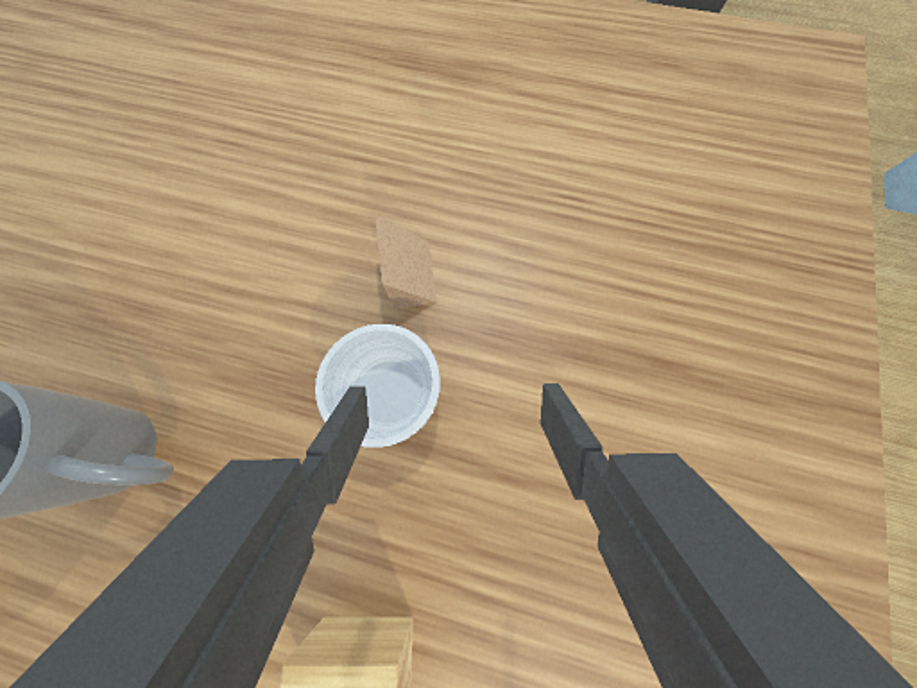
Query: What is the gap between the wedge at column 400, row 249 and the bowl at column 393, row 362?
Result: 3 cm
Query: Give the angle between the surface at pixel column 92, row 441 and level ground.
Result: 86 deg
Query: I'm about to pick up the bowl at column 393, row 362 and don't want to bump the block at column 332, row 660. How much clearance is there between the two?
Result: 10 cm
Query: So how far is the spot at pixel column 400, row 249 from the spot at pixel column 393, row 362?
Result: 9 cm
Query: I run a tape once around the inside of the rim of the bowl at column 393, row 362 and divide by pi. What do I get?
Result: 7 cm
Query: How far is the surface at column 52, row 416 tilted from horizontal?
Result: 87 deg
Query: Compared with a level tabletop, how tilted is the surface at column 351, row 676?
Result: 1 deg
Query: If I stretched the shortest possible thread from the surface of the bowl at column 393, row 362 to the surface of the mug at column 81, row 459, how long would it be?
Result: 10 cm
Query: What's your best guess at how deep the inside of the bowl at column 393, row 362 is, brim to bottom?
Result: 4 cm
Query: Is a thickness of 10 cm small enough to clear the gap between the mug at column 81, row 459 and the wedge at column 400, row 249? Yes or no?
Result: yes
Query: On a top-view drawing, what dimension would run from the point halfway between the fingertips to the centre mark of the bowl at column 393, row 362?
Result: 6 cm
